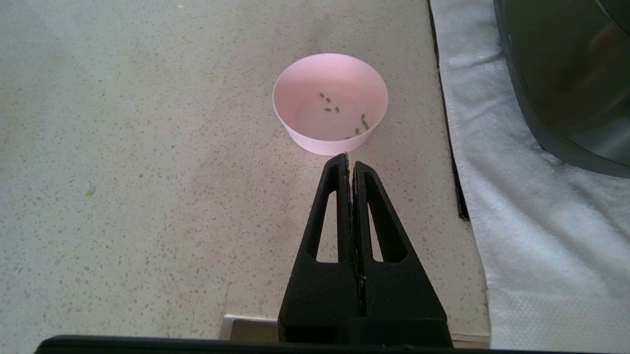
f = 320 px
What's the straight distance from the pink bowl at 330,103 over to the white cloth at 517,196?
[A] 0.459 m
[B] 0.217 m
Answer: [B]
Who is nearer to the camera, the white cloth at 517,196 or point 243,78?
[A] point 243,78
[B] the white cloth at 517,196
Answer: [B]
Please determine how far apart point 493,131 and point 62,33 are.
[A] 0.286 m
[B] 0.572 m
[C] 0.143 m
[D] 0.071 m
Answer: [B]
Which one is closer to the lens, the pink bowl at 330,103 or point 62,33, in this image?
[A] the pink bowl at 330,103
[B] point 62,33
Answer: [A]
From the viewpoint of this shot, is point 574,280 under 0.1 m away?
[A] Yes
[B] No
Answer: [B]
